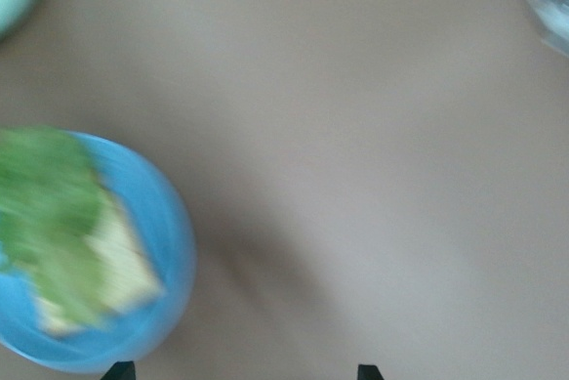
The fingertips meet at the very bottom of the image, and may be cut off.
quick check: the blue plate at column 0, row 297 left or right of the tool tip

left

quick check: the lettuce leaf at column 36, row 176 left or right of the tool tip

left

How far above or below the gripper's pointing line does the lettuce leaf at column 36, row 176 sit in the in-hand camera in cm? Digits only. Positive means up.

9.1

How much approach distance remains between the fingertips and the blue plate at column 0, row 297 in cm? Digits only.

16.3

Forward gap along the gripper's axis between gripper tips and the lettuce leaf at column 36, row 176 in cm? Digits only.

14.7

